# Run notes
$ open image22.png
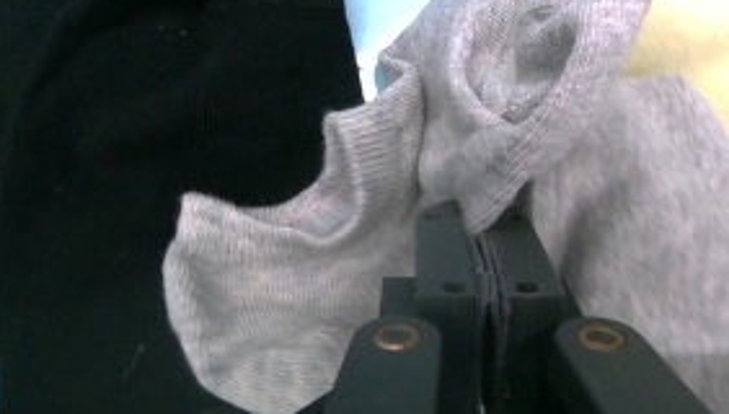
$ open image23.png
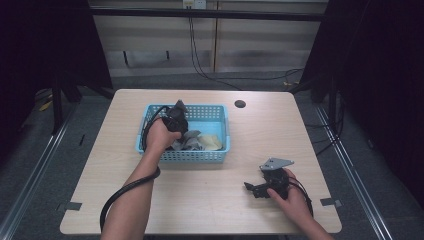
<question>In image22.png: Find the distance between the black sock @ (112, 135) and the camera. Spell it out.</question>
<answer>One hundred twenty-eight millimetres.</answer>
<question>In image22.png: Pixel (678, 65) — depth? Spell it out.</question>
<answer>One hundred forty millimetres.</answer>
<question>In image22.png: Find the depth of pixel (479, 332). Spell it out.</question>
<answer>Eighty millimetres.</answer>
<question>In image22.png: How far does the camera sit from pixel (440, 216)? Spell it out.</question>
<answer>One hundred two millimetres.</answer>
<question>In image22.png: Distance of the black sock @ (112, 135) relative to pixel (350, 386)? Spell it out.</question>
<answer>Ninety-one millimetres.</answer>
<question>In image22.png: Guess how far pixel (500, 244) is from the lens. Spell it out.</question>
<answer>Ninety millimetres.</answer>
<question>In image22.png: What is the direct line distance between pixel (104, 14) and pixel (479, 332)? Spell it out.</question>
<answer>One hundred one millimetres.</answer>
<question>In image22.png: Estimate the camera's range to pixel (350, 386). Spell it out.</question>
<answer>Sixty-three millimetres.</answer>
